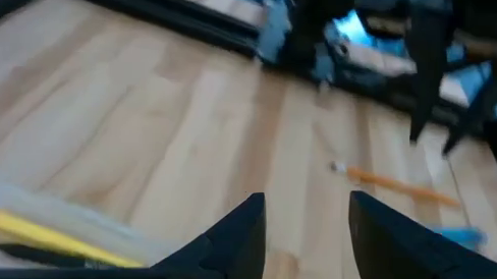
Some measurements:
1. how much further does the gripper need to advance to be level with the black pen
About 97 mm.
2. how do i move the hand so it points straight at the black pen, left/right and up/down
178 mm left, then 97 mm down.
